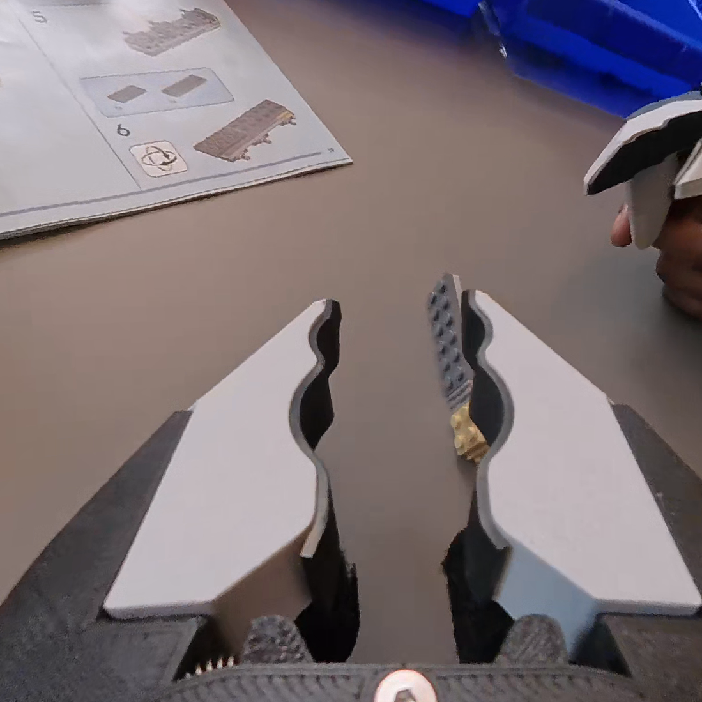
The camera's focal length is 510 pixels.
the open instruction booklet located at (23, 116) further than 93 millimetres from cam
Yes.
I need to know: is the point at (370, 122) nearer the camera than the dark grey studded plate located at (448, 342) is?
No.
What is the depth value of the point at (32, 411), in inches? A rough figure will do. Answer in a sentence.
The point at (32, 411) lies at roughly 6 inches from the camera.
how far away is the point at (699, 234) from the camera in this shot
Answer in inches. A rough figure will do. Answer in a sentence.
The camera sees the point at (699, 234) at a depth of 10 inches.
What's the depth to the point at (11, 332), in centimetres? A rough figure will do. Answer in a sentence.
Along the camera's viewing axis, the point at (11, 332) is 16 centimetres out.
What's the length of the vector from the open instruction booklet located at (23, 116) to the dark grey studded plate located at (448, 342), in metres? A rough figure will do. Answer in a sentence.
The dark grey studded plate located at (448, 342) lies at a distance from the open instruction booklet located at (23, 116) of about 0.17 metres.
